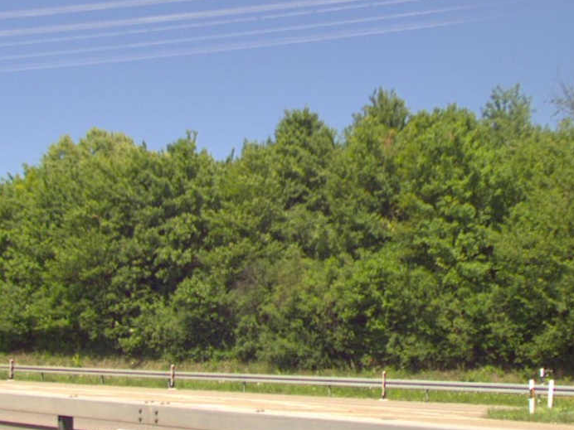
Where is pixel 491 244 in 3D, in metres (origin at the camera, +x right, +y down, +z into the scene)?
(8.20, 1.22, 34.32)

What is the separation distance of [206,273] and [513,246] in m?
16.7

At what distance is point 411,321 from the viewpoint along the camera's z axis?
120 ft

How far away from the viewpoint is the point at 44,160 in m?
66.4

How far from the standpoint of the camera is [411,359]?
118 feet

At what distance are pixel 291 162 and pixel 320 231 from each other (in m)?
6.42

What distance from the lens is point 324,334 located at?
123ft

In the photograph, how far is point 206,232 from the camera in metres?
43.3

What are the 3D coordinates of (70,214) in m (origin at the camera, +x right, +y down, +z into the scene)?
(-12.19, -0.05, 45.96)

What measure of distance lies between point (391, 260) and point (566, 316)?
26.1 ft

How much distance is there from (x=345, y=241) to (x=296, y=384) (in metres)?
8.43

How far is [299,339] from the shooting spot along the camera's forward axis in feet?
125

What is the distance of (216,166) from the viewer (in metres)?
47.4

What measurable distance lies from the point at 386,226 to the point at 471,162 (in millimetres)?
4724

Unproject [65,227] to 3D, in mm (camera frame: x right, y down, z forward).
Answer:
(-12737, 659, 46999)

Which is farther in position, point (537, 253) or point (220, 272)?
point (220, 272)

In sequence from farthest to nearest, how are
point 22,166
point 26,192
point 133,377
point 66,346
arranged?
point 22,166 → point 26,192 → point 66,346 → point 133,377

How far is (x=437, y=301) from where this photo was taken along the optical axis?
114ft

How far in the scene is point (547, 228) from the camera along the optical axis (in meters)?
32.9

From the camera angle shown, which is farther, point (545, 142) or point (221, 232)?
point (221, 232)

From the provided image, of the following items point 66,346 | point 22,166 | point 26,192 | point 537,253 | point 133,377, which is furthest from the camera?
point 22,166

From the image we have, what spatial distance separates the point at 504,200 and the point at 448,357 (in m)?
7.43

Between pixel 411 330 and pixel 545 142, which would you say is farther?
pixel 545 142
